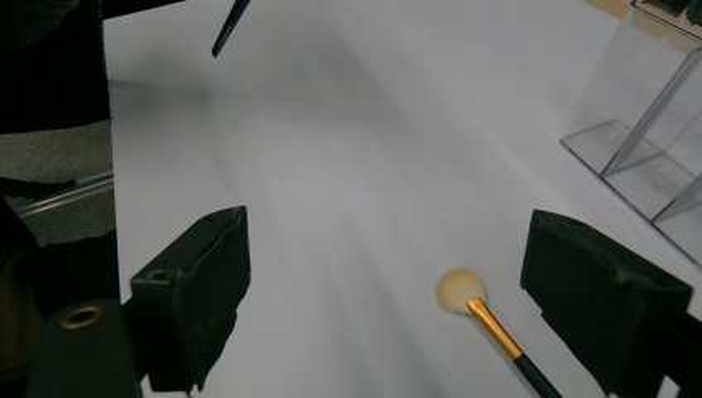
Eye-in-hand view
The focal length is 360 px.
<question>Distance of pixel (610, 143) from the lens? Measure in centimeters. Tell me briefly.</question>
<answer>It's roughly 23.4 centimeters from the lens.</answer>
<question>Pick the nearer of pixel (442, 93) and pixel (644, 62). Tell me briefly.</question>
<answer>Pixel (644, 62), by the look of it.</answer>
<question>distance from camera to pixel (116, 24)? Measure in centimeters. Tell me briefly.</question>
<answer>Its depth is about 44.5 centimeters.</answer>
<question>Depth-wise, which is further back, pixel (528, 213) or pixel (434, 362)? Tell me briefly.</question>
<answer>Pixel (528, 213) is further away.</answer>
<question>Find the depth of pixel (350, 368). Measure in centimeters. Tell me briefly.</question>
<answer>About 18.8 centimeters.</answer>
